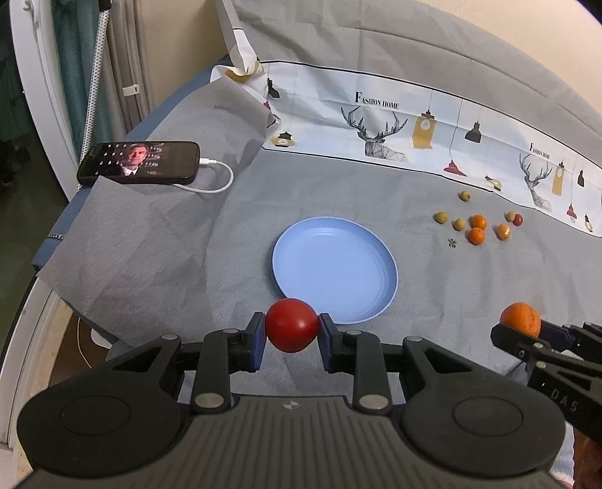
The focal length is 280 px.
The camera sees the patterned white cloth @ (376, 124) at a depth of 678 mm.
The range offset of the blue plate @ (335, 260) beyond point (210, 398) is 388 mm.
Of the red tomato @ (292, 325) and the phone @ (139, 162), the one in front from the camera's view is the red tomato.
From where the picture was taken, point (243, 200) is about 500 mm away.
